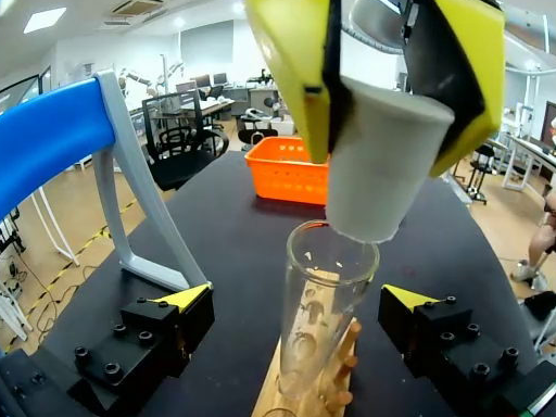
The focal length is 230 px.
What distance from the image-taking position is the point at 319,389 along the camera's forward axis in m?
0.160

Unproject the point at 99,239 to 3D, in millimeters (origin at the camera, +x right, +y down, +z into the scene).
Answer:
(-1488, 262, 1476)

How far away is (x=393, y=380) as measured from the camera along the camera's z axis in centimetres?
16.6

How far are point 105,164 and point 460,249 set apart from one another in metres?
0.547

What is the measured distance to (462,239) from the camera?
0.337m

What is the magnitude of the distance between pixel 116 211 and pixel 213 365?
21.7 cm

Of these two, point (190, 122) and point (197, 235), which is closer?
point (197, 235)

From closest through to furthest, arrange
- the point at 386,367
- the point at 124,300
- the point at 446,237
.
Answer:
1. the point at 386,367
2. the point at 124,300
3. the point at 446,237

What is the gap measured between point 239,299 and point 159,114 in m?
1.610

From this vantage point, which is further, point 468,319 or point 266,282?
point 266,282

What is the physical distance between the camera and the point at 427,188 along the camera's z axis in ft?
1.662

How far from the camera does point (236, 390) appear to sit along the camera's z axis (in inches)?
6.79

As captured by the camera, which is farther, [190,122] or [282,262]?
[190,122]

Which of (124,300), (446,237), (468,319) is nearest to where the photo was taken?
(468,319)

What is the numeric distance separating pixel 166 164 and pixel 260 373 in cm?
153.8

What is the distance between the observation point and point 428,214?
0.410m

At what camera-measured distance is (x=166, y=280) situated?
0.894 feet

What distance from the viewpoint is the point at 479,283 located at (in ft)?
0.803

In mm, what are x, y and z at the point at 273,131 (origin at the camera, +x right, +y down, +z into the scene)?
(-43, -594, 1724)

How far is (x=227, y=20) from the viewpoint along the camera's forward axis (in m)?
4.015

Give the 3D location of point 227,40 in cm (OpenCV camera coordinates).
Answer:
(-128.7, -399.0, 435.0)

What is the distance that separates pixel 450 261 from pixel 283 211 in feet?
1.033

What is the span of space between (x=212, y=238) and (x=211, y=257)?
4.6cm
